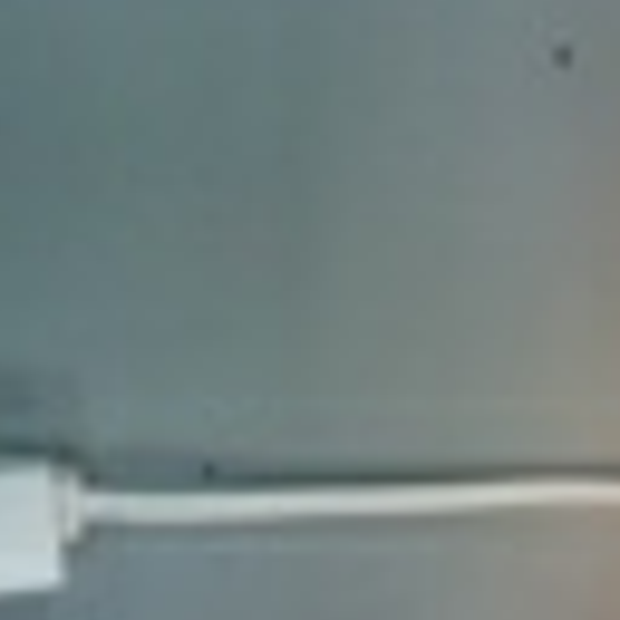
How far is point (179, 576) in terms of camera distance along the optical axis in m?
0.353

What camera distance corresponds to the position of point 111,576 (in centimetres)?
35.3

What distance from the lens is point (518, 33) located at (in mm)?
315

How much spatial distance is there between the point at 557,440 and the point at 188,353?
0.088 meters

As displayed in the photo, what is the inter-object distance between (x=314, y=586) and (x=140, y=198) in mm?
104

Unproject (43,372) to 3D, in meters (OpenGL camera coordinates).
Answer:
(-0.061, -0.015, -0.335)

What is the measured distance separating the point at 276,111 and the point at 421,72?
3.2 cm

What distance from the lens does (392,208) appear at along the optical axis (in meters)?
0.326

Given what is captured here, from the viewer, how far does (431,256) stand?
33.0 cm

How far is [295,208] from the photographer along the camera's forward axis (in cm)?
32.5

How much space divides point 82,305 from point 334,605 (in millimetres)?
97

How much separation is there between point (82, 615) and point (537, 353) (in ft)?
0.418

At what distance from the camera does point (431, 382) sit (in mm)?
338

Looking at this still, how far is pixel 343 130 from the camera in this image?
1.050 ft

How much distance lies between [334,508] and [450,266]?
6.3 centimetres

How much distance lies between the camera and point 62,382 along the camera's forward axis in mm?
336

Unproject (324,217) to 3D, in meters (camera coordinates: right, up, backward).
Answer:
(0.003, 0.020, -0.326)

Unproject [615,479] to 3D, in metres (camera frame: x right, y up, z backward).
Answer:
(0.072, -0.040, -0.346)
